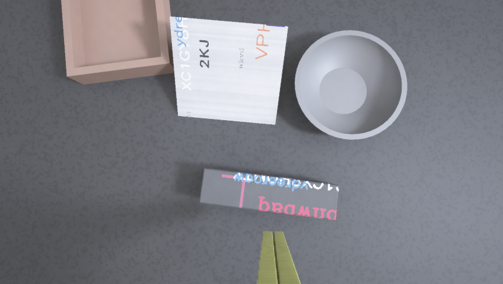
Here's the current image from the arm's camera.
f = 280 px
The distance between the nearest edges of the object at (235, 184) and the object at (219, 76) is 0.04 m.
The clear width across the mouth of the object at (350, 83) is 0.07 m.
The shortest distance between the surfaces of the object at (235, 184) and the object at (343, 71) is 0.03 m.
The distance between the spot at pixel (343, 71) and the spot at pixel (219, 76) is 0.10 m.
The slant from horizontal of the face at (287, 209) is 2°.
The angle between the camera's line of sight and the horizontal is 85°.
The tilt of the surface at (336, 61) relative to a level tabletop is 32°.
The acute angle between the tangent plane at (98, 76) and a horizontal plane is 90°.
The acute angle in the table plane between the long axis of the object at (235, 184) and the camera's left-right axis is 7°.
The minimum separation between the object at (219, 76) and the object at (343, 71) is 0.01 m.
